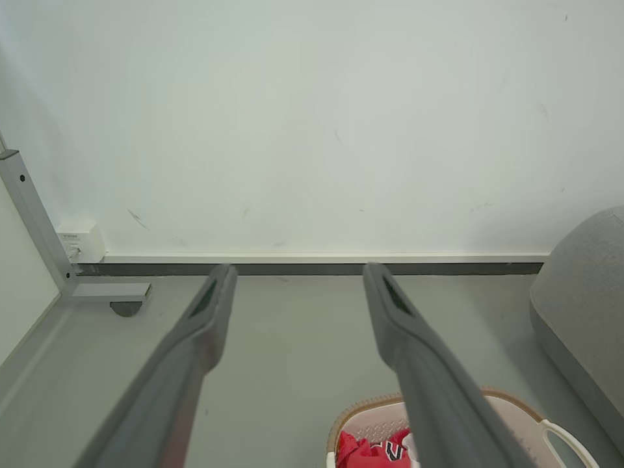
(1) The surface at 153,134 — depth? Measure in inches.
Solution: Somewhere near 25.5 inches.
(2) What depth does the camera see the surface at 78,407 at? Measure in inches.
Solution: Close to 20.3 inches.
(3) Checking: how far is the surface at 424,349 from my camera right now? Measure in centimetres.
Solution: The depth is 7.3 centimetres.
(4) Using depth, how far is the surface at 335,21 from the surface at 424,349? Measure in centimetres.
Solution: Best guess: 64.5 centimetres.
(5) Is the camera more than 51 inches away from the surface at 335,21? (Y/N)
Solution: N
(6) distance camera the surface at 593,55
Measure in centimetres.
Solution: Somewhere near 62.8 centimetres.
